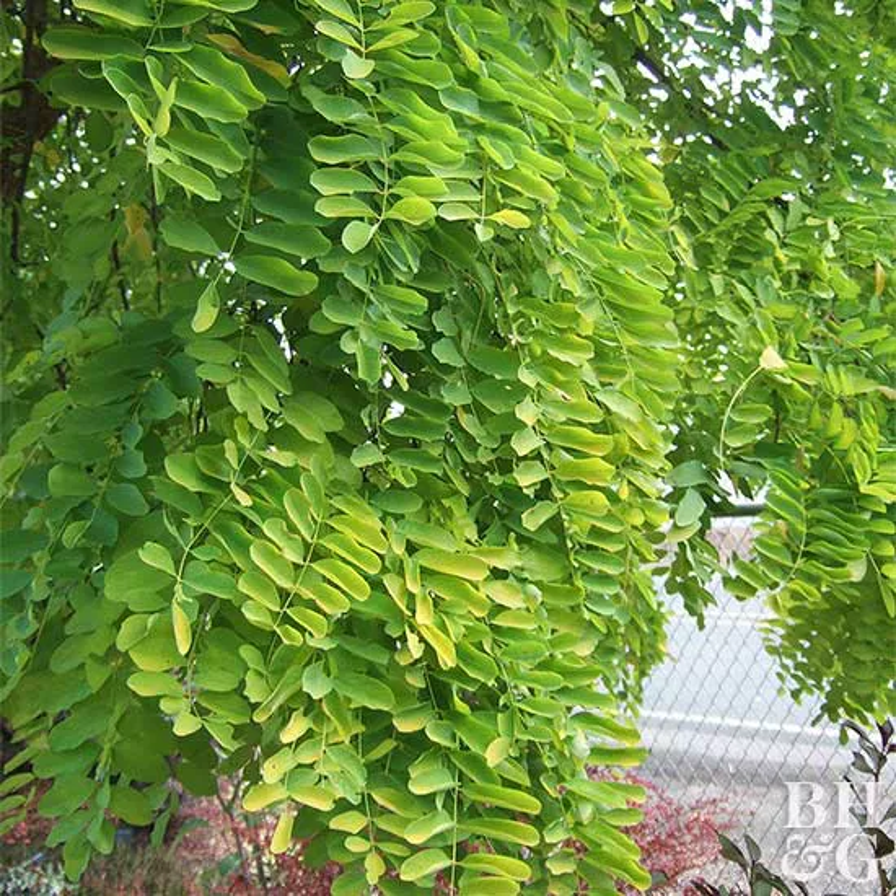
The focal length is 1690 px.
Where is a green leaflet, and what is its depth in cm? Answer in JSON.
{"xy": [276, 274], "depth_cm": 85.1}
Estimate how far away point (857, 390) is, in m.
1.134
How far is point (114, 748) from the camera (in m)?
0.874
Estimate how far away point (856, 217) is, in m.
1.200
